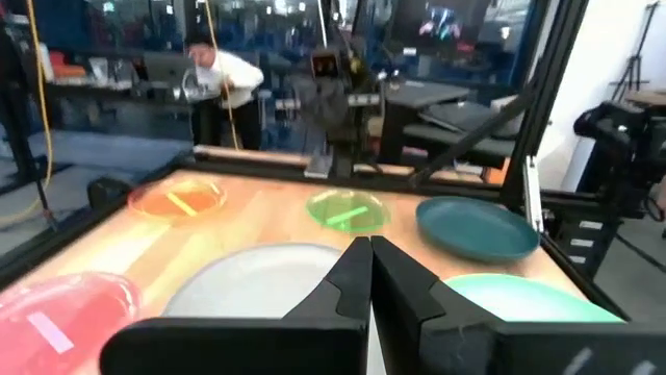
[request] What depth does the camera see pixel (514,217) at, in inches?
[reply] 23.3
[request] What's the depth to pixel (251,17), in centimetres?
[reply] 313.1
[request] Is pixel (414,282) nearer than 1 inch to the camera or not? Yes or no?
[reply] no
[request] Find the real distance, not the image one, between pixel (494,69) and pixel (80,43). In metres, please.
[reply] 4.044
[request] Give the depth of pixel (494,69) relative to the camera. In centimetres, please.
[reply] 328.3
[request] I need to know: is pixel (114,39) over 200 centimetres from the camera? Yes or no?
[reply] yes
